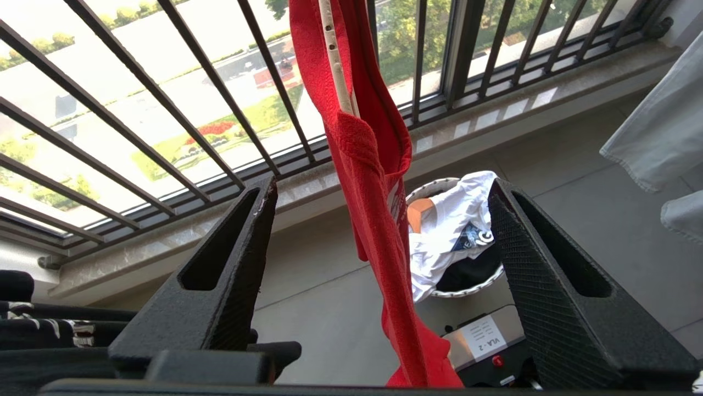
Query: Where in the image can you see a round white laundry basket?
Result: (x=439, y=183)
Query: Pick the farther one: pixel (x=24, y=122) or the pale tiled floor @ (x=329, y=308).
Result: the pale tiled floor @ (x=329, y=308)
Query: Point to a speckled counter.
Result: I don't see the speckled counter anywhere in the frame.
